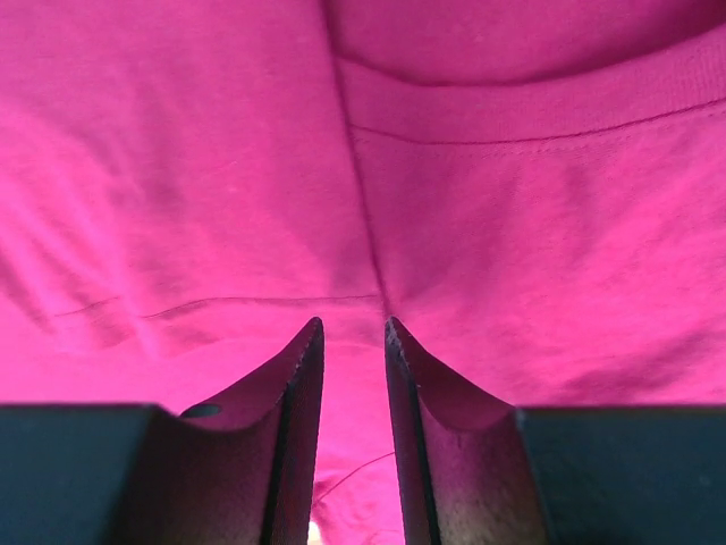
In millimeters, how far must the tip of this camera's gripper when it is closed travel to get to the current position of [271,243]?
41

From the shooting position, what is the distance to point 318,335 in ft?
0.429

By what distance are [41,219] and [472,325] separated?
16.4cm

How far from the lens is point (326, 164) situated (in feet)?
0.423

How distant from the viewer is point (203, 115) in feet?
0.415

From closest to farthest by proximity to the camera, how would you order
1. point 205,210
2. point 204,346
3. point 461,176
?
1. point 461,176
2. point 205,210
3. point 204,346

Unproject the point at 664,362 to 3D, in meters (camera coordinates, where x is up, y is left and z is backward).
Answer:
(-0.032, -0.107, -0.152)

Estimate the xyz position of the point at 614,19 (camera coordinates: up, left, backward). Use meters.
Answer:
(0.055, -0.056, -0.095)

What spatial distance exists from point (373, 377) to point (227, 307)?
0.066 meters

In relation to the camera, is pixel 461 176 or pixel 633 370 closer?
pixel 461 176

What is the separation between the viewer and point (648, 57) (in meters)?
0.098

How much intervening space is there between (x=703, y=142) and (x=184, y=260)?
0.162 metres

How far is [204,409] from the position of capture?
7.5 cm

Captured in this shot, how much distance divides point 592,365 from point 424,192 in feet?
0.303

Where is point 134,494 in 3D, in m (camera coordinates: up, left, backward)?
(-0.016, 0.016, -0.031)

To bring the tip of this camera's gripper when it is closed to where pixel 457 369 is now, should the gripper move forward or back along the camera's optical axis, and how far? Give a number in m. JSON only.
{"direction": "forward", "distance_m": 0.023}

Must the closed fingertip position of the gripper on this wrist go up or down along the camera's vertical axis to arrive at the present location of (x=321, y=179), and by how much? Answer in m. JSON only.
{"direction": "up", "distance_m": 0.048}

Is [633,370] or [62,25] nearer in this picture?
[62,25]

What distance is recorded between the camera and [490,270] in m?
0.142

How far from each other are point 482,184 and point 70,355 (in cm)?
20.8

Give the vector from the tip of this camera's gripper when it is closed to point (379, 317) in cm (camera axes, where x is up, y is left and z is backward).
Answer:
(0.3, -0.9, -1.4)

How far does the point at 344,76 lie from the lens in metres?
0.112

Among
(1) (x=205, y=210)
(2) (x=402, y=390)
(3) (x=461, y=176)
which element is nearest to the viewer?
(2) (x=402, y=390)

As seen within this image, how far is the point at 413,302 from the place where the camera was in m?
0.156

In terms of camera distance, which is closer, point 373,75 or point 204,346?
point 373,75

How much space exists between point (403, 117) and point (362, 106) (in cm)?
1.1

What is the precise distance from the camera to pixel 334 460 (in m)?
0.231
